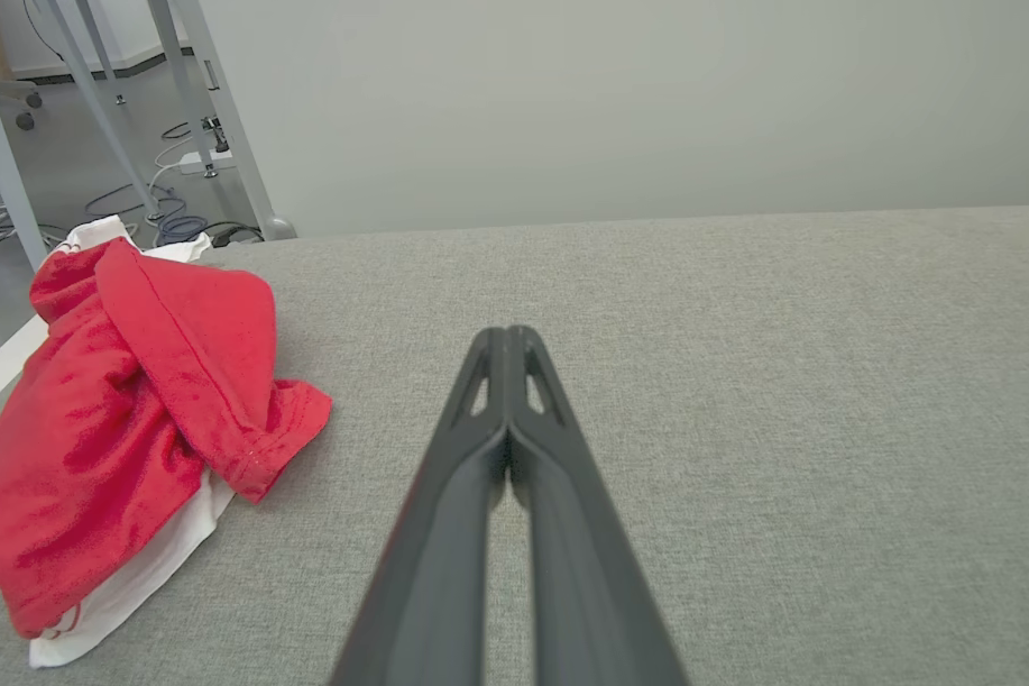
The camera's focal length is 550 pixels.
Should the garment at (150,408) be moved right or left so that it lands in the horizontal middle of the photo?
Right

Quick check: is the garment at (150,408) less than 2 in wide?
No

